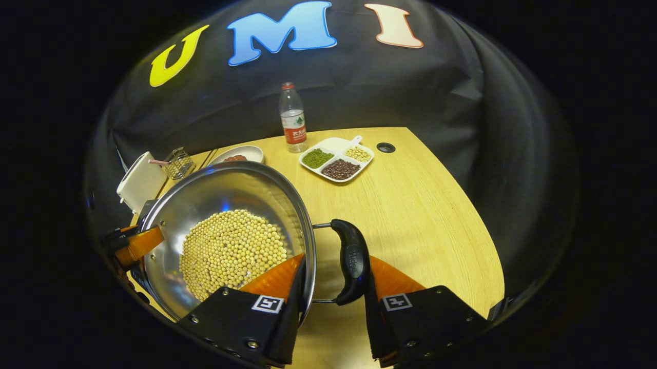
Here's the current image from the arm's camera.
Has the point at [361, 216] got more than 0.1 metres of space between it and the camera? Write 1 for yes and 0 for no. 1
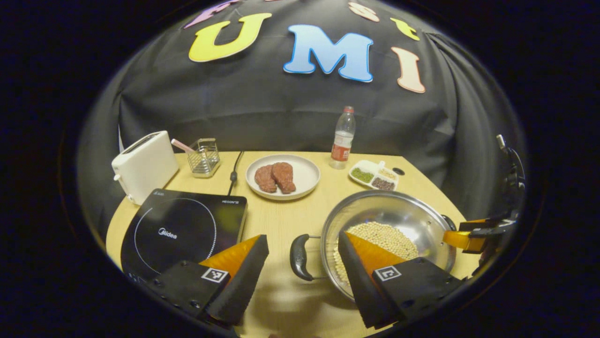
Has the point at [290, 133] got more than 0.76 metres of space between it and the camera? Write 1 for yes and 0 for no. 0
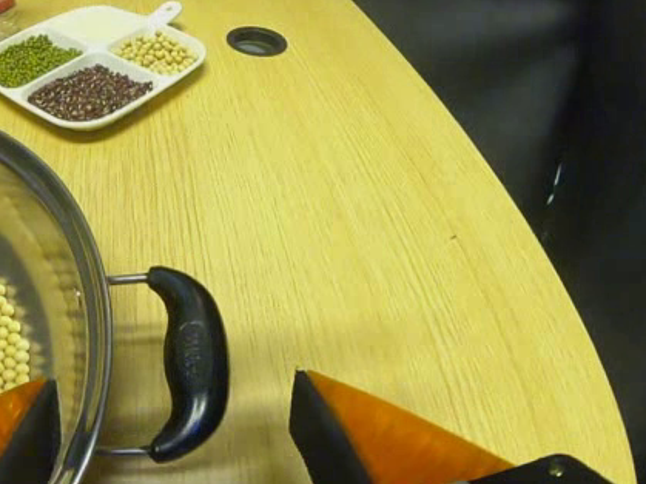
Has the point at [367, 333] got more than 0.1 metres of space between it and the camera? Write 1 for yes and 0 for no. 1
